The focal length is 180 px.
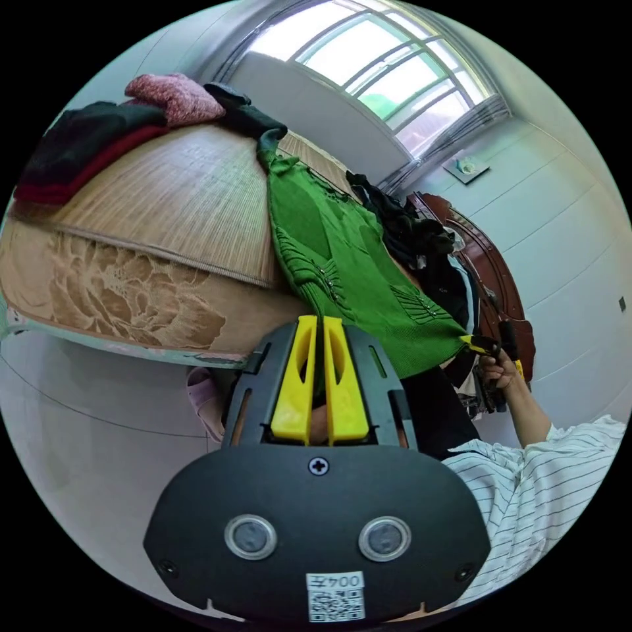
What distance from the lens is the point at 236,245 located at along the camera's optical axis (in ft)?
0.956

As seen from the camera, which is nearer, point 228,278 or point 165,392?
point 228,278

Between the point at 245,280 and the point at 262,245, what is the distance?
9.9 centimetres

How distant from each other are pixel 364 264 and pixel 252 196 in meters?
0.383

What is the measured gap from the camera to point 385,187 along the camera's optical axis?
246.8 centimetres

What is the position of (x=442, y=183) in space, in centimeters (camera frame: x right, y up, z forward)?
(191.9, 217.6, 200.4)

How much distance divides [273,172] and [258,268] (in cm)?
43.0

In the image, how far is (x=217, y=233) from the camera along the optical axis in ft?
0.909

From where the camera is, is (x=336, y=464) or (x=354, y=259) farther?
(x=354, y=259)

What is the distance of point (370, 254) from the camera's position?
65.4 cm

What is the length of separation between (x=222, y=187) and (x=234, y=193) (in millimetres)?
35

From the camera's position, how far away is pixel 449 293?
102.1 centimetres

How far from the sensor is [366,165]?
7.310 feet

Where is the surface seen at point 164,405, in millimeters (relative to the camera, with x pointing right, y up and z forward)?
(-650, -344, 566)

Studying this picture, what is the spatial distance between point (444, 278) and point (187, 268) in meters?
1.343

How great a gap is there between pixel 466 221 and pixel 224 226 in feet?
8.959

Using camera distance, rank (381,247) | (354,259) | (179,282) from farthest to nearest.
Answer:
(381,247), (354,259), (179,282)

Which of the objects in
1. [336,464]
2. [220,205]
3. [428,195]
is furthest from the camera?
[428,195]

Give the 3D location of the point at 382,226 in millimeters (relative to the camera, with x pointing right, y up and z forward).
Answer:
(342, 527, 903)

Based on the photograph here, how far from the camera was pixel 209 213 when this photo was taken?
11.02 inches

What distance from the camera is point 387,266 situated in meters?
0.689

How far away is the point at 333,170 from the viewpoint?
1.062 meters

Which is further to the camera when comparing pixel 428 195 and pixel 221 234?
pixel 428 195
